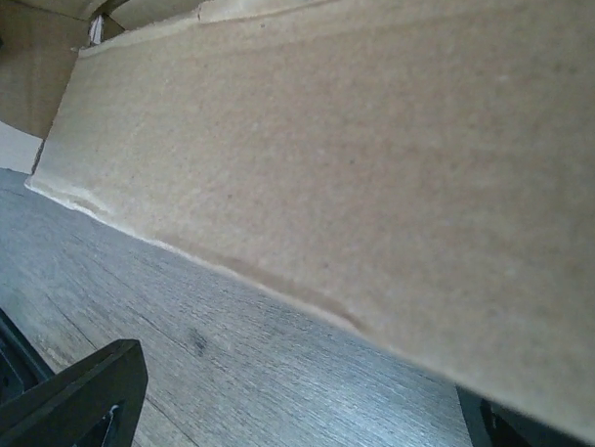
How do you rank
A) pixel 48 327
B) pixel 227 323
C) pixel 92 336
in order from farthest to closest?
pixel 48 327 > pixel 92 336 > pixel 227 323

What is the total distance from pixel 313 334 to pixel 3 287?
0.412 m

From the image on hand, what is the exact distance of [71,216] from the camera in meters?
0.324

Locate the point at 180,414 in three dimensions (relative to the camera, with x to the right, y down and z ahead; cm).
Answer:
(-6.2, 10.1, 19.9)

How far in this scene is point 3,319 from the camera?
39.1cm

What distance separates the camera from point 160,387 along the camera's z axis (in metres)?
0.213

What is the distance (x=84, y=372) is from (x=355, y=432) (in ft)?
0.338

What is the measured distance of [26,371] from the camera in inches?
12.83

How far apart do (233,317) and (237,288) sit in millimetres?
14

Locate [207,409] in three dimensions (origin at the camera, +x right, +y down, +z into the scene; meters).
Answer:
(-0.045, 0.092, 0.187)

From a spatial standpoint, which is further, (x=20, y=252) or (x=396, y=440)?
(x=20, y=252)

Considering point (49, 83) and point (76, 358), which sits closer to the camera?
point (49, 83)

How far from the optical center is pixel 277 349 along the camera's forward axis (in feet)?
0.546

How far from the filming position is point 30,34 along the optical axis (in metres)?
0.108

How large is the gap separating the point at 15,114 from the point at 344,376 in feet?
0.463

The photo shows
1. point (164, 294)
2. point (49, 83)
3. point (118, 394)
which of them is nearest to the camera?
point (118, 394)

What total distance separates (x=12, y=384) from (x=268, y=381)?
0.290 meters

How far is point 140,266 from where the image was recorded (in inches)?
9.66

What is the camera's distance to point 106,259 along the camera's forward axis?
0.273 meters

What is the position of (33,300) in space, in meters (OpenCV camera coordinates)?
(-0.244, 0.071, 0.347)

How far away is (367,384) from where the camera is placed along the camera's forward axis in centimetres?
13.9

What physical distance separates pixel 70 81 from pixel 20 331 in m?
0.354

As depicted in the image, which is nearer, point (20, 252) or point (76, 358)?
point (76, 358)
